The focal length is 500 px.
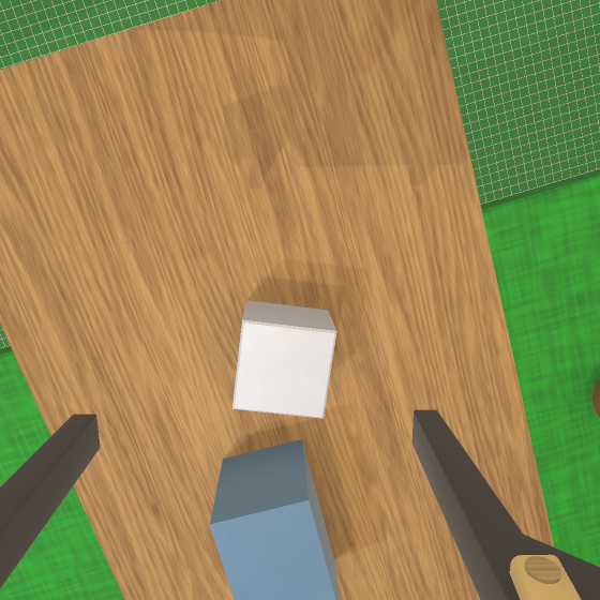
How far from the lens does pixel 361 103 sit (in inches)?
11.35

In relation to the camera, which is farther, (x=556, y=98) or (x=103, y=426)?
(x=556, y=98)

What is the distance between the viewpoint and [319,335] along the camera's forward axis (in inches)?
10.41

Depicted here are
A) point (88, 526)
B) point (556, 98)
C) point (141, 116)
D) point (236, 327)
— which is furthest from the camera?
point (556, 98)

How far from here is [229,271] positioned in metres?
0.305

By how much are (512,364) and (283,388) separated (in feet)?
0.517

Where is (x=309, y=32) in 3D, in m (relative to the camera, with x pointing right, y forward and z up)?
(0.005, 0.279, 0.148)

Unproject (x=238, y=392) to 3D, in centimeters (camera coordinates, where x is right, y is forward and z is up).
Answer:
(-3.3, 26.9, -5.0)

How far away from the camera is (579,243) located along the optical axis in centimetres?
31.3

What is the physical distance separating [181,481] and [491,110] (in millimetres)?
935

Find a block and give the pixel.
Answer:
(284,359)

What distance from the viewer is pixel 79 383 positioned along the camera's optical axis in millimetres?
316

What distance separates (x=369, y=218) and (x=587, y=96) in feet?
3.059

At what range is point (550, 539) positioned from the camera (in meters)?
0.357

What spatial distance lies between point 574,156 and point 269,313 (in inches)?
38.28

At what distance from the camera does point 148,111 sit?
0.284m

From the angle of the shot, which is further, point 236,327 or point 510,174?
point 510,174

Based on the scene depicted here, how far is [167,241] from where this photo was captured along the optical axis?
0.984 feet
